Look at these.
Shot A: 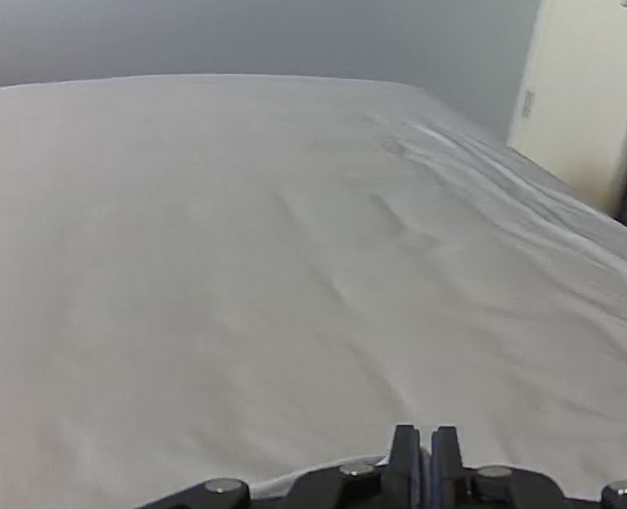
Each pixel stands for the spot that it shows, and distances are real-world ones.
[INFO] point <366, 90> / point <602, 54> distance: 94 centimetres
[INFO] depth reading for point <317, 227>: 63 centimetres
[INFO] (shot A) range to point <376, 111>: 102 centimetres
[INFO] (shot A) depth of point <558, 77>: 187 centimetres
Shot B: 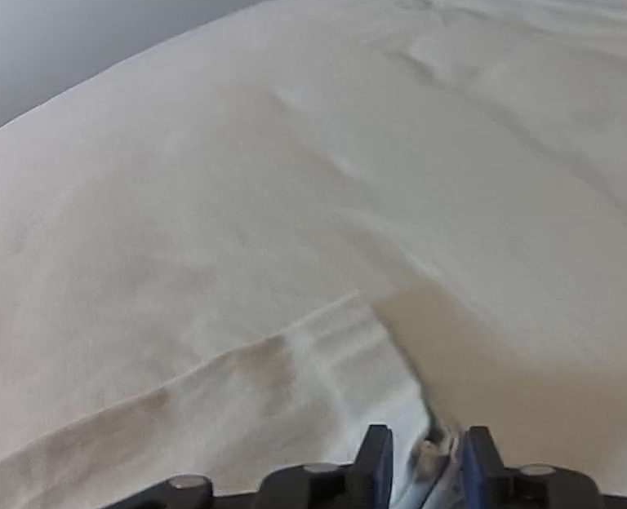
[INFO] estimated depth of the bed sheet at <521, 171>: 32 centimetres
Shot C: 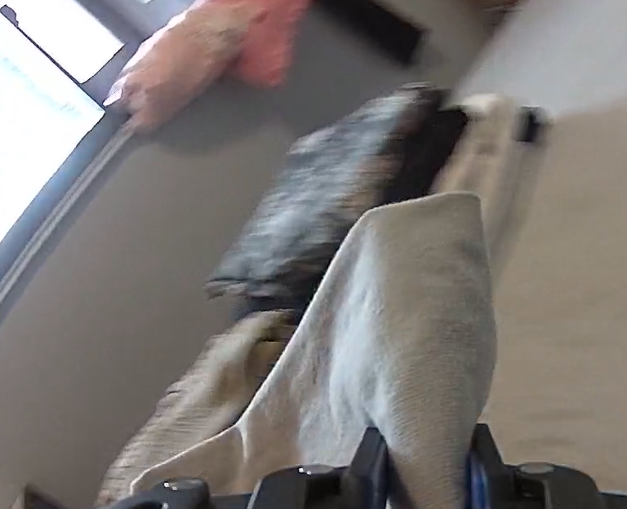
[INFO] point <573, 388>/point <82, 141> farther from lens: Point <82, 141>
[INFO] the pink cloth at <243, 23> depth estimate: 150 centimetres
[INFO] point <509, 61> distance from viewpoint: 95 centimetres
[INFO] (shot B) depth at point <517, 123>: 37 centimetres
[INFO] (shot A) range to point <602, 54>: 161 centimetres
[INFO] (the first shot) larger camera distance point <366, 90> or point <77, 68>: Point <77, 68>
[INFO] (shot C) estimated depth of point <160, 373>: 151 centimetres
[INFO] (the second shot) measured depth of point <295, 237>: 33 centimetres
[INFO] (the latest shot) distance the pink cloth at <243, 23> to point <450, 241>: 149 centimetres
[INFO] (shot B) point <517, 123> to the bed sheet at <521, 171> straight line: 6 centimetres
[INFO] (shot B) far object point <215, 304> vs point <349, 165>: Point <349, 165>
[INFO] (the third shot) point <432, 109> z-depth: 61 centimetres
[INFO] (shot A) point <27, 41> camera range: 163 centimetres
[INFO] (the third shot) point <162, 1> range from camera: 258 centimetres
